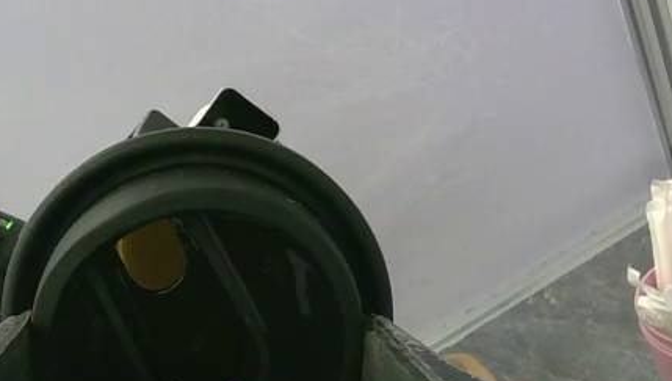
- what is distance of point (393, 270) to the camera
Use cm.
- Approximately 88.8 cm
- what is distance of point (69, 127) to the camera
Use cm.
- Approximately 68.2 cm
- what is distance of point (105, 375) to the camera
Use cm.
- Approximately 13.9 cm
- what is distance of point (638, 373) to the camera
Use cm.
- Approximately 71.8 cm
